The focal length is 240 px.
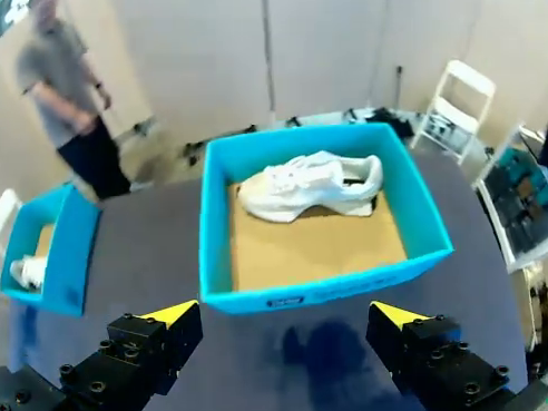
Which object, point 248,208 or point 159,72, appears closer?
point 248,208

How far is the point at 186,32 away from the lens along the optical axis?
0.993 meters

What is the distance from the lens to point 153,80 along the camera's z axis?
1.173 metres

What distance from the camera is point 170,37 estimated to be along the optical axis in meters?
0.980

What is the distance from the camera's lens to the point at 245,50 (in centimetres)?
119.3

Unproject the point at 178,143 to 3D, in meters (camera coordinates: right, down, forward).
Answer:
(-0.733, -0.486, 1.661)

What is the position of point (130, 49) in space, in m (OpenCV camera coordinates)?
(-0.832, -0.912, 0.942)

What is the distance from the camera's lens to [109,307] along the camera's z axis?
40.3cm

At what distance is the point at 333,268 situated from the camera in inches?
16.53

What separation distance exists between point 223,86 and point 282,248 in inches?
51.44

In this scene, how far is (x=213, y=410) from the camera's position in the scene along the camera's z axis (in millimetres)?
289

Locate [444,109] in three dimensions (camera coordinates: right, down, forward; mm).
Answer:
(1276, -757, 1324)

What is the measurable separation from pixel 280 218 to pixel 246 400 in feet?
1.167

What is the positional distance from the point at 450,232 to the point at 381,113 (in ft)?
5.370

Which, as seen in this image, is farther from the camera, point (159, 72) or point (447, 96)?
point (447, 96)

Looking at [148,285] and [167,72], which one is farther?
[167,72]

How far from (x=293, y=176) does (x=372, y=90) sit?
1633 millimetres

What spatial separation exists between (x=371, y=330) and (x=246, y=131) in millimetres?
1797

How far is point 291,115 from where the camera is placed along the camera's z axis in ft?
5.587

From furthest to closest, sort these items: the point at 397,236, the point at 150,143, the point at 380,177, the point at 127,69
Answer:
the point at 150,143, the point at 127,69, the point at 397,236, the point at 380,177

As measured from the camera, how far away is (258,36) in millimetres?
1128

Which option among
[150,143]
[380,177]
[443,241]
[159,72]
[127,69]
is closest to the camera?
[443,241]

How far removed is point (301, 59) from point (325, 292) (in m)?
1.471
